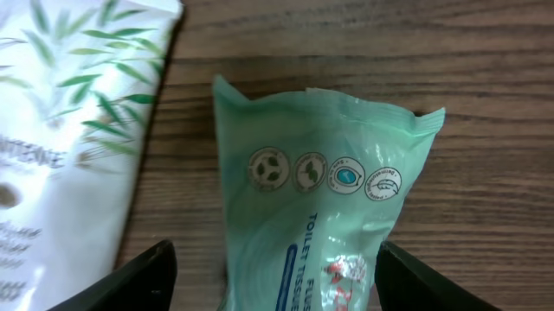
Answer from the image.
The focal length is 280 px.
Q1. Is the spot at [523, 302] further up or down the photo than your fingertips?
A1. The spot at [523, 302] is further down in the photo.

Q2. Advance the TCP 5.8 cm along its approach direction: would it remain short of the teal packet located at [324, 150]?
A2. Nope

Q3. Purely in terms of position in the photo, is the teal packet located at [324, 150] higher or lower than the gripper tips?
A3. In the photo, the teal packet located at [324, 150] appears higher than the gripper tips.

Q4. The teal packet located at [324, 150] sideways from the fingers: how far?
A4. Around 0.8 in right.

